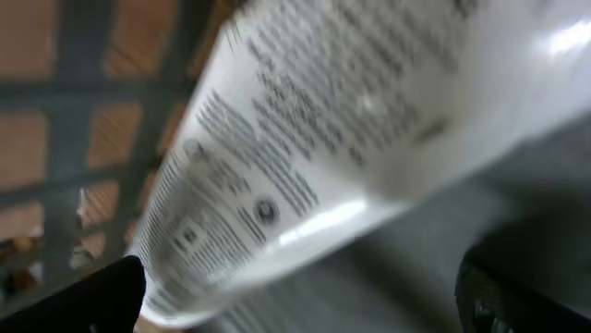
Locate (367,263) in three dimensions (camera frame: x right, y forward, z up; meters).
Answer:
(0.029, 0.124, -0.040)

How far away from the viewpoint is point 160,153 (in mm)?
110

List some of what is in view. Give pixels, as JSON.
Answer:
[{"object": "white packet", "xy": [305, 139]}]

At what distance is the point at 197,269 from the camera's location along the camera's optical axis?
0.335 feet

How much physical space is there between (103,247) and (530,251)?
0.166 meters

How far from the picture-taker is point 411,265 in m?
0.115

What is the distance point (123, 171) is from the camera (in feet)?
0.345

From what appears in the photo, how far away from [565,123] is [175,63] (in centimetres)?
10.6

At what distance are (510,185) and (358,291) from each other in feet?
0.246

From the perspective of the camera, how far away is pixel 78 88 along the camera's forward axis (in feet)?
0.236

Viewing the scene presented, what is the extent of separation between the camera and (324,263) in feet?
0.446

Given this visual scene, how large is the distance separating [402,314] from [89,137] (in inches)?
5.15

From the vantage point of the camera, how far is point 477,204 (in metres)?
0.096

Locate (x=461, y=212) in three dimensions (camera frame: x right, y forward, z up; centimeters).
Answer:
(5.5, 10.0, -1.5)

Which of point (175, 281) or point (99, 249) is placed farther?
point (99, 249)

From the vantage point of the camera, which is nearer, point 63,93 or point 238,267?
point 63,93

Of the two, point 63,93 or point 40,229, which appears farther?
point 40,229

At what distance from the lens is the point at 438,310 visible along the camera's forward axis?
0.114m
